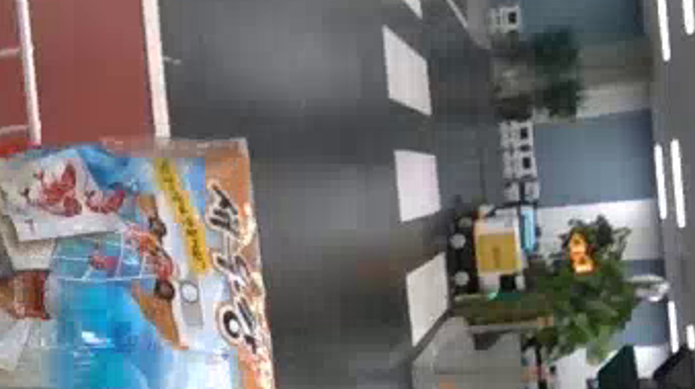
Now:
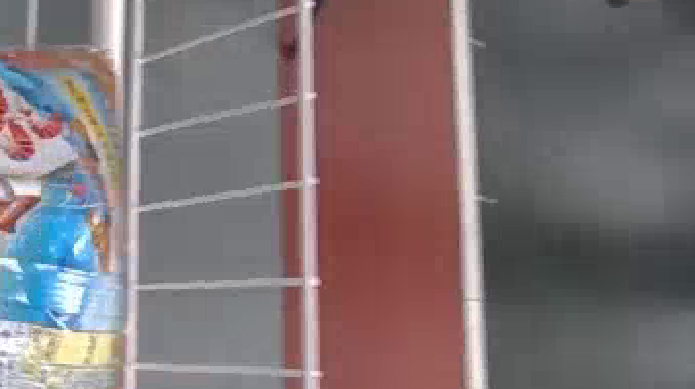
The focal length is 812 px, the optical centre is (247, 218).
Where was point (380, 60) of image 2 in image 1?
out of view
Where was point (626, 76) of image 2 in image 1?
out of view
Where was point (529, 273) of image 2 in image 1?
[214, 134]
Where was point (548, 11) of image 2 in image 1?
out of view
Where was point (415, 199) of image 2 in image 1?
[102, 61]
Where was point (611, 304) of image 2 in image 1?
[286, 162]
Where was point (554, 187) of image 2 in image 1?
[232, 53]
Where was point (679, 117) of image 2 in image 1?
out of view
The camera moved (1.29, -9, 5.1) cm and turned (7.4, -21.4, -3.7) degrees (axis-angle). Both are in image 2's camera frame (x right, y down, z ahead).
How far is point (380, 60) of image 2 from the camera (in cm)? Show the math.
Match in image 1: out of view, so can't triangulate
Depth by eye ≈ 229.6 cm
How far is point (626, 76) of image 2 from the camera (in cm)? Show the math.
Match in image 1: out of view, so can't triangulate
Depth by eye ≈ 362.1 cm
